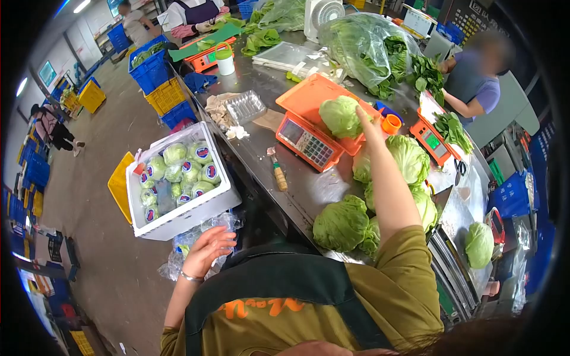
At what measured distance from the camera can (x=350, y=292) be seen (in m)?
0.21

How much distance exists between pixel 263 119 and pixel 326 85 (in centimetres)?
27.1

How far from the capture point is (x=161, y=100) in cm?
121.7

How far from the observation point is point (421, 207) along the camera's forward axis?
1.179 ft

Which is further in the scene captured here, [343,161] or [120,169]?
[120,169]

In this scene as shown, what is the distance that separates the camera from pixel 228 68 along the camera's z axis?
75.0 cm

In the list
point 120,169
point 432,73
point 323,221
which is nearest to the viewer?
point 323,221

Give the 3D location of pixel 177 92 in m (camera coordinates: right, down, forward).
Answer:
(-0.911, -0.764, 1.270)

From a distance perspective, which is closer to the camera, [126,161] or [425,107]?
[425,107]

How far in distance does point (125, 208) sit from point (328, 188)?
169.1 centimetres

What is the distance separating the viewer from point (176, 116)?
144.2 cm

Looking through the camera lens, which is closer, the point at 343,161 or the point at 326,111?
the point at 326,111

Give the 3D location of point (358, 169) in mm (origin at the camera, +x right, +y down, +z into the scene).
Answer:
(243, -32, 541)

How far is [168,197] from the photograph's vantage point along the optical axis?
0.88 metres

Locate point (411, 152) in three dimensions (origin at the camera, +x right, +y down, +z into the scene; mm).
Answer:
(369, -75, 417)

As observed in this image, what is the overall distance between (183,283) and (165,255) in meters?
1.33

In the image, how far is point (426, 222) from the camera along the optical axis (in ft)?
1.15

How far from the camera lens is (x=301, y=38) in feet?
3.33

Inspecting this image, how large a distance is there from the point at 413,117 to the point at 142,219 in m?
1.53

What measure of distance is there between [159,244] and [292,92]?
67.51 inches

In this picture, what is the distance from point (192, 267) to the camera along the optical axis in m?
0.32

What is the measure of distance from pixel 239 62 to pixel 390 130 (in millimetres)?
862

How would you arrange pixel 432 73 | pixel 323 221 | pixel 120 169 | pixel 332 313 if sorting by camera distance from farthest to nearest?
pixel 120 169, pixel 432 73, pixel 323 221, pixel 332 313
